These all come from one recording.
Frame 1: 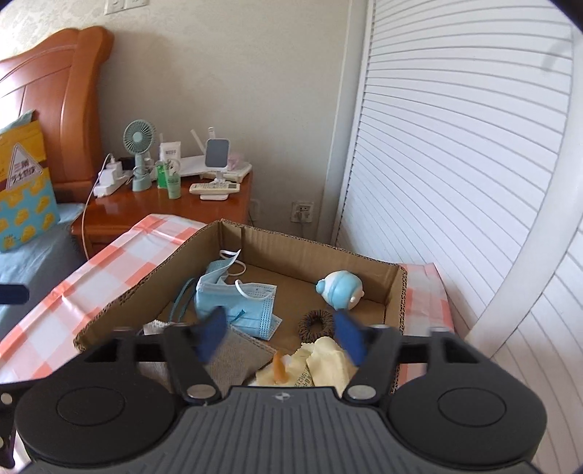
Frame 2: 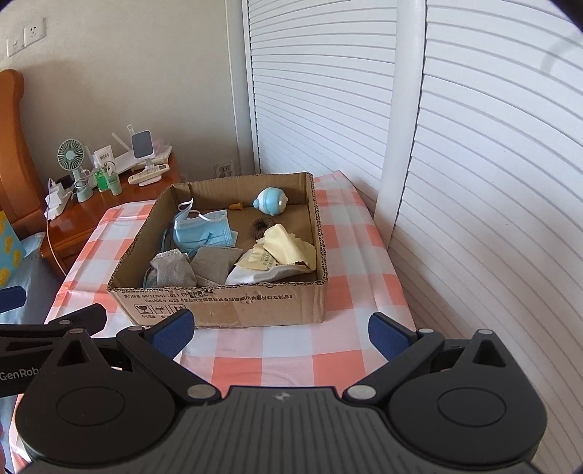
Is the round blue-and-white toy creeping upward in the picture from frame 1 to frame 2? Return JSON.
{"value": "yes"}
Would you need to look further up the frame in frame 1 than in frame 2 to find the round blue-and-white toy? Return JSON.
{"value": "no"}
